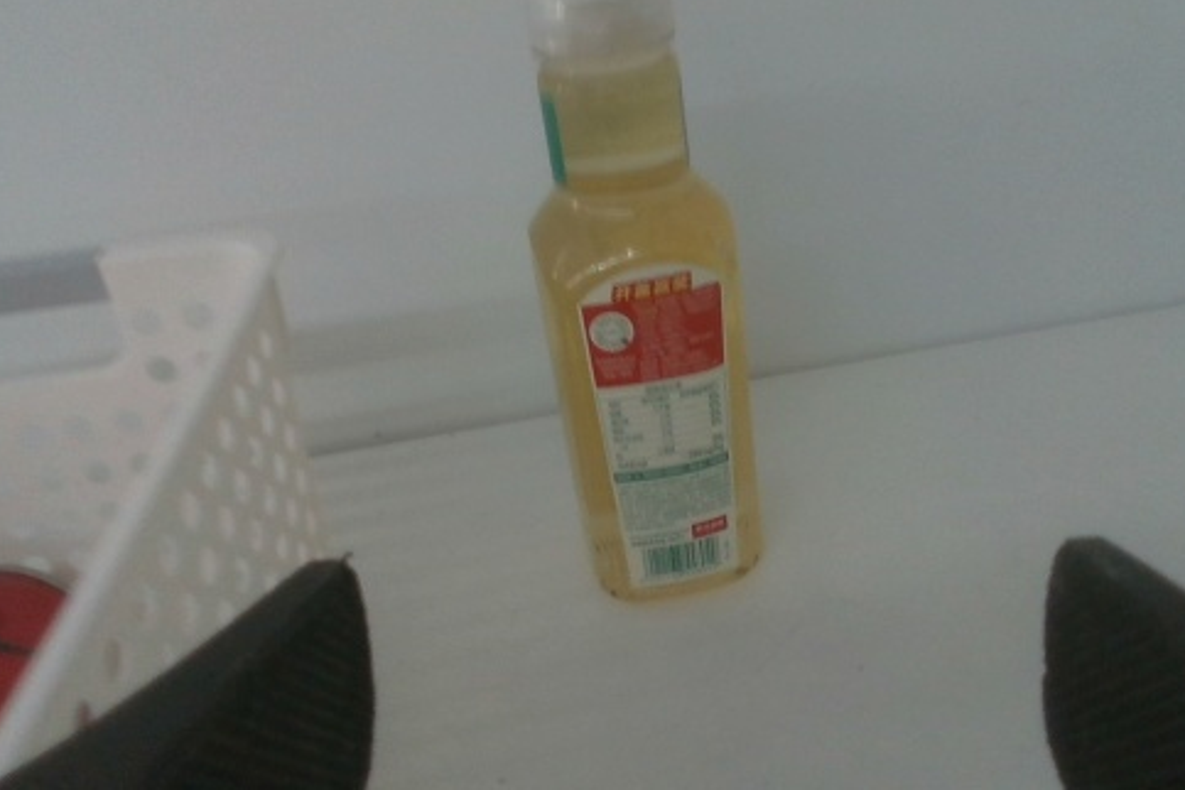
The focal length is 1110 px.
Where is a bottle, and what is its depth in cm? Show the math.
Position in the image: (631, 224)
Edges: (541, 296), (738, 265)
Size in pixels = √((738 - 541)² + (296 - 265)²) = 199 px
Actual size ≈ 5.8 cm
Depth = focal length × actual size / size in pixels = 1110 × 5.8 / 199 = 32.4 cm
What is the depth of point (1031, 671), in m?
0.36
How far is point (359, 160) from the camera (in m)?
0.44
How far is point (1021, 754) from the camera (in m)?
0.33
